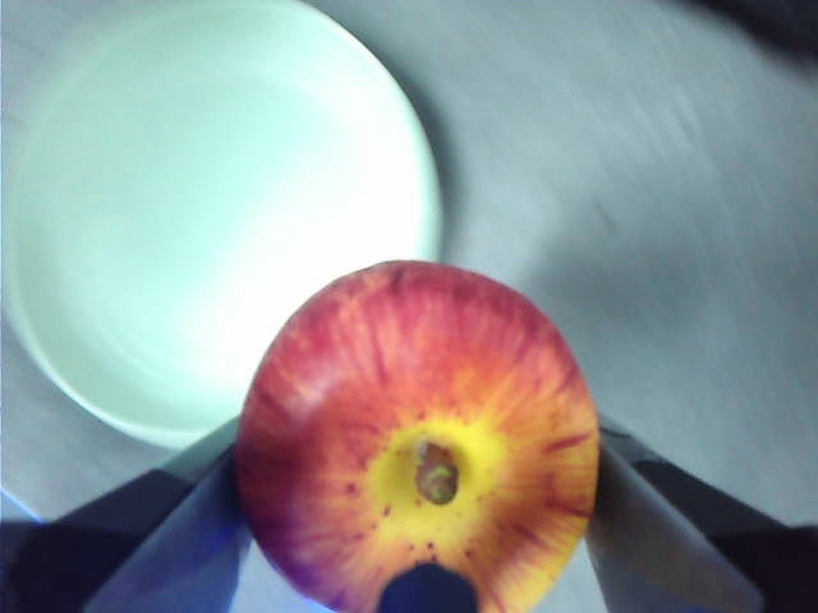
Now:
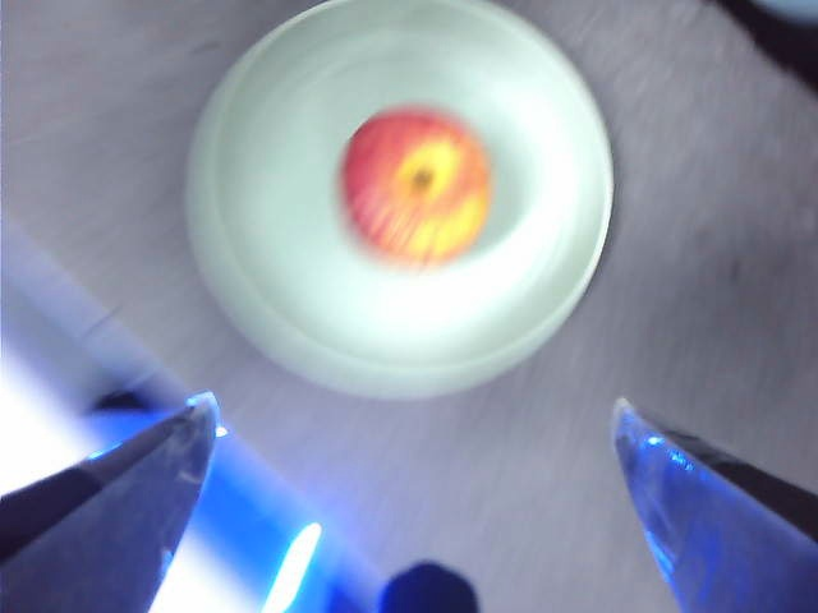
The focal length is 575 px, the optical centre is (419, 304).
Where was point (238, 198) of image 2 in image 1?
[63, 276]
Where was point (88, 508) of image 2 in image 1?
on the gripper
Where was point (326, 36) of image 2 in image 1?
[125, 91]
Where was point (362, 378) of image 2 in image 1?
hidden
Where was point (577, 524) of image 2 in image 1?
hidden
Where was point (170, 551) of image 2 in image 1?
on the gripper
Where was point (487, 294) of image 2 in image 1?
hidden
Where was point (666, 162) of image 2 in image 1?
[502, 128]
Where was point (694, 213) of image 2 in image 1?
[546, 174]
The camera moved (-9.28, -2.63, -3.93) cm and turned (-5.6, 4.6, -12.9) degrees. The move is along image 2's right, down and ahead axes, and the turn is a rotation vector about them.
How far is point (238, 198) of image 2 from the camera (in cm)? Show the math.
In image 1: (63, 276)
Lens distortion: small
Without the rotation = (63, 276) rotated by (5.6, -4.6, 12.9) degrees = (12, 126)
Parallax in x = 12 - 238 = -226 px
Pixels from centre = 12 - 419 = -407 px
Depth = (focal length * move right - pixels from centre * move ahead) / parallax = (575 * (-9.28) - (-407) * (-3.93)) / (-226) = (-5336 - 1599.51) / (-226) = -6935.51 / (-226) = 30.7 cm
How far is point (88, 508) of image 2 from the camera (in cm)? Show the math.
In image 1: it moves with the camera, so can't triangulate
Depth ~ 8.1 cm
